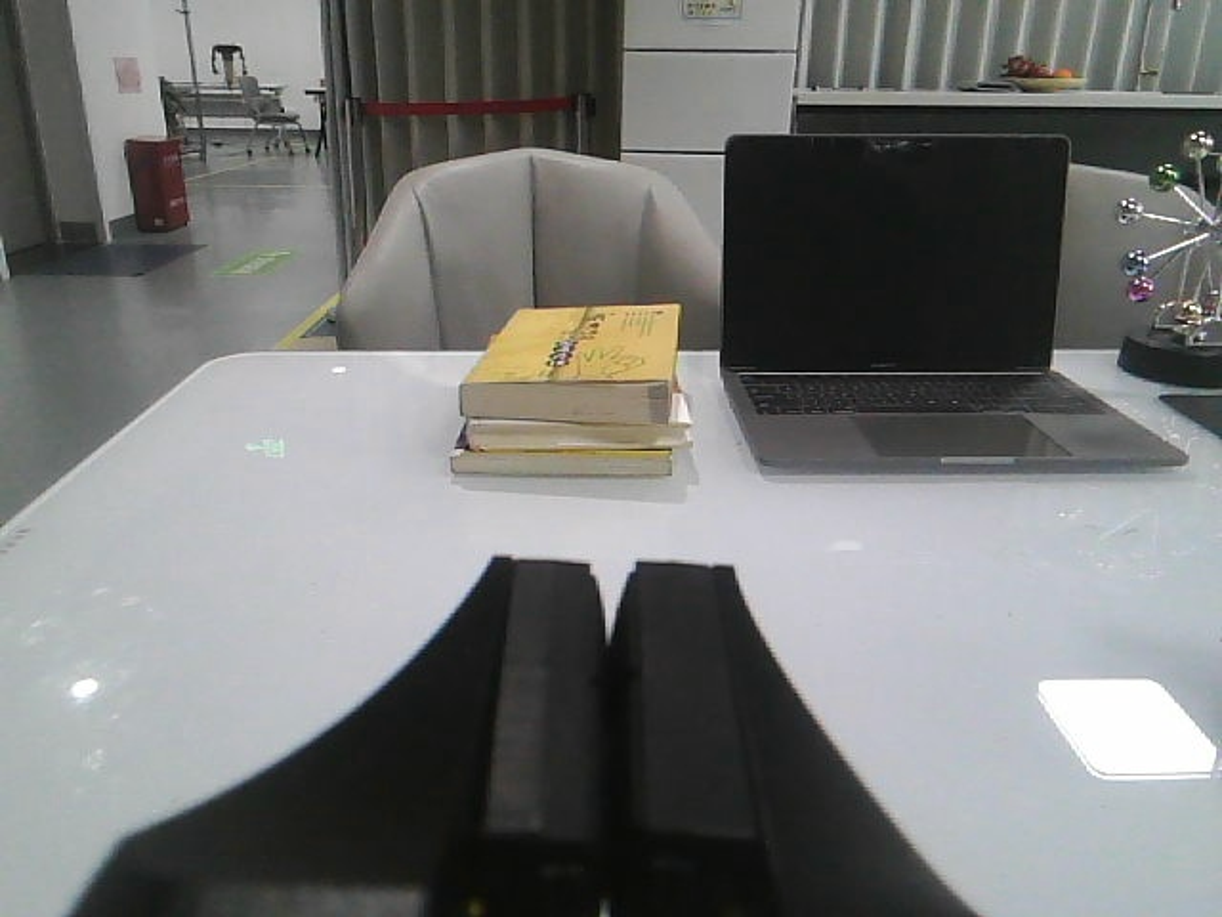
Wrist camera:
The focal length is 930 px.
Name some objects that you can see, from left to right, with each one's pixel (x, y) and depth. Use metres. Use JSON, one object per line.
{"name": "office chair", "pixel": [459, 245], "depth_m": 1.146}
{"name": "yellow book", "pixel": [589, 363], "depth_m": 0.667}
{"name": "gray laptop", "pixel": [888, 302], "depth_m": 0.832}
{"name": "office chair", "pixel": [1095, 310], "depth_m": 1.074}

